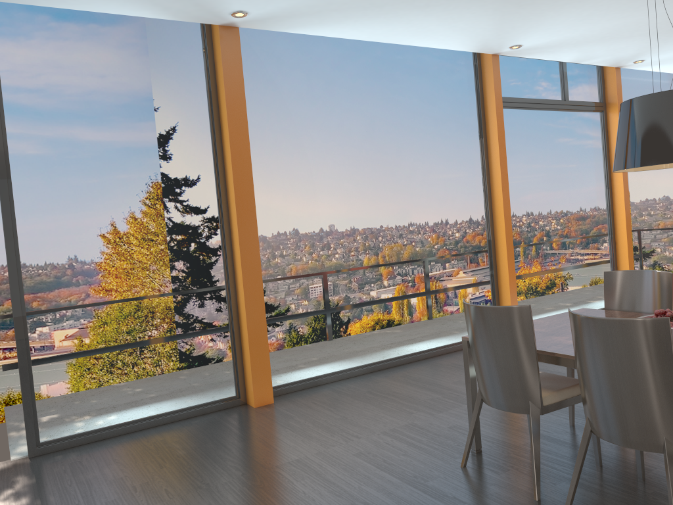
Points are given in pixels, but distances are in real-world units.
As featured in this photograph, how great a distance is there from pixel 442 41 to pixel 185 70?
2519 mm

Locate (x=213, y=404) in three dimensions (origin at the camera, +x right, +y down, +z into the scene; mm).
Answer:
(-1021, 1304, 4854)

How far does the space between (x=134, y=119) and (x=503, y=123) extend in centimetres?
390

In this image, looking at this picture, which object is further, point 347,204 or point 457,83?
point 457,83

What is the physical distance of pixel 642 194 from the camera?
8.07 m

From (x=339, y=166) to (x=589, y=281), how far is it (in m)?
3.91

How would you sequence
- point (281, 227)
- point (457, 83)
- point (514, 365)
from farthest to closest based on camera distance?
1. point (457, 83)
2. point (281, 227)
3. point (514, 365)

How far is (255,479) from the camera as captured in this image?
344 cm

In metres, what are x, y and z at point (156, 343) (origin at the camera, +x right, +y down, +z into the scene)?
(-1.43, 0.76, 4.62)

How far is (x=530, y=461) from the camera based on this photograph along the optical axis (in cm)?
336

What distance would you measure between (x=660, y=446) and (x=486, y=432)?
1.51 metres

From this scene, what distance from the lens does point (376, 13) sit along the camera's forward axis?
4.77 metres

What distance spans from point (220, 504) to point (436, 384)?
241cm

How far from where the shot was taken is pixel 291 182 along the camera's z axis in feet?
17.3

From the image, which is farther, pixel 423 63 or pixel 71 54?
pixel 423 63

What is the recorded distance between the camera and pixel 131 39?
4.55 m

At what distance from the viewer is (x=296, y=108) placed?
17.4 feet

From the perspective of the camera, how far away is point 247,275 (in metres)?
4.82

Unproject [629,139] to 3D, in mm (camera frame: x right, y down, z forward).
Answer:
(1449, -532, 2878)

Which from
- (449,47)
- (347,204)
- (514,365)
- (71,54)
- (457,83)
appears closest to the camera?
(514,365)

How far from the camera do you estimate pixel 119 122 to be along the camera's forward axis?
14.8ft

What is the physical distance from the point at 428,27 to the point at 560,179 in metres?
2.96

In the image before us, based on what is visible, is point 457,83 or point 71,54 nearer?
point 71,54
